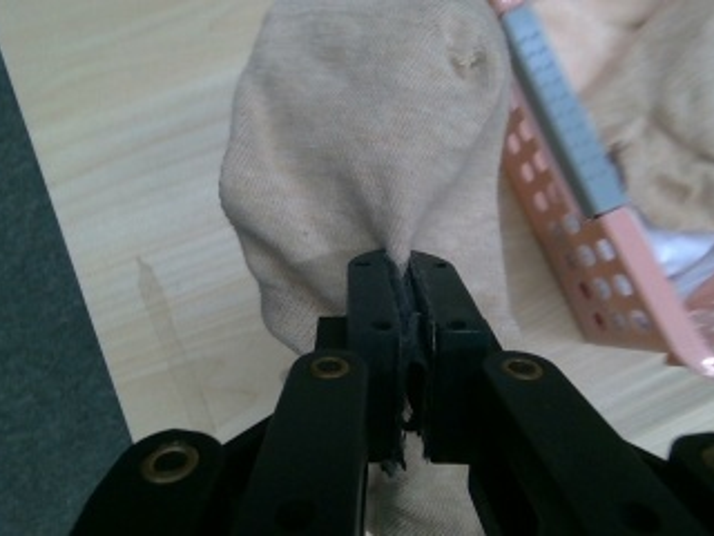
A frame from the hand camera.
[request] Could you tell me how far apart the beige sock at pixel (x=373, y=144) and the spot at pixel (x=520, y=137) really are, in millimeters? A rough figure will do.
[reply] 128 millimeters
[request] Find the distance between the beige sock at pixel (x=373, y=144) and the camera. Give it in millimeters. A rough figure will do.
[reply] 112 millimeters
[request] depth check: the spot at pixel (x=491, y=132) beyond the spot at pixel (x=110, y=30)?
[reply] no
[request] Identify whichever of the spot at pixel (x=188, y=327) and the spot at pixel (x=54, y=244) lies farther from the camera.
[reply] the spot at pixel (x=54, y=244)
[request] Need depth of the spot at pixel (x=152, y=97) from the camera. Give it in millimeters. A rough figure will do.
[reply] 245 millimeters
[request] Estimate the distance from the camera to the spot at pixel (x=520, y=137). Give it in millimeters. A rough figure will do.
[reply] 216 millimeters
